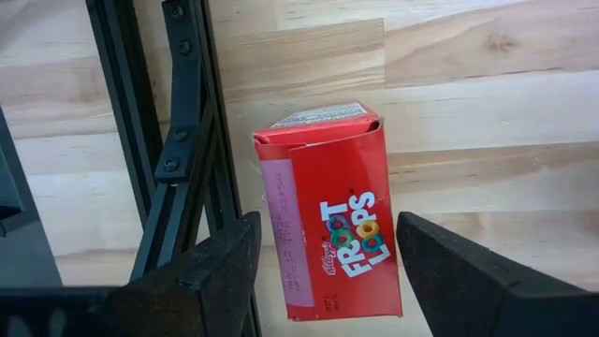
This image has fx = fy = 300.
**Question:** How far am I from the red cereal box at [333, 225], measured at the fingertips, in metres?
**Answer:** 0.010

